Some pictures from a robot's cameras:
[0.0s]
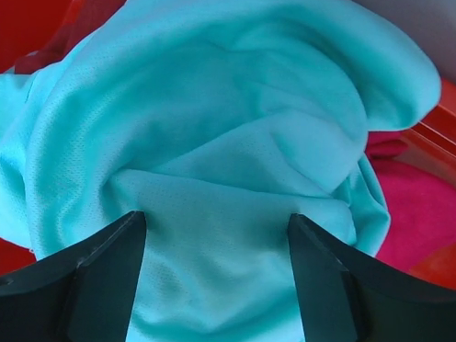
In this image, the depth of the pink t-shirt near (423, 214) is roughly 9.8 inches.
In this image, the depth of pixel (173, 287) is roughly 5.9 inches.
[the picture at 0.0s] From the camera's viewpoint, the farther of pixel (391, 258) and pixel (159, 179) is pixel (391, 258).
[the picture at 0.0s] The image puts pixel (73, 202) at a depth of 5.8 inches.
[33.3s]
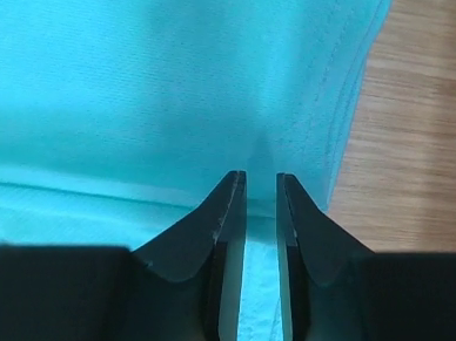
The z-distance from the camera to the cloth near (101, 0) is 5.6 inches.
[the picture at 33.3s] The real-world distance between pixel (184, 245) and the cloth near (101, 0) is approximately 3.6 inches.
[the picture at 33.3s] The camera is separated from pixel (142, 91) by 6.1 inches.
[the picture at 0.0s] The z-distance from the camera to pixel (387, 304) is 2.5 inches.
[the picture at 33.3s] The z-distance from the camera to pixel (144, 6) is 5.7 inches.
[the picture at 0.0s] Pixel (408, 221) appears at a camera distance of 9.8 inches.
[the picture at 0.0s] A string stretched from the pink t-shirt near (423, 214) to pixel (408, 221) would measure 0.4 inches.
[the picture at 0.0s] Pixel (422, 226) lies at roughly 9.9 inches from the camera.
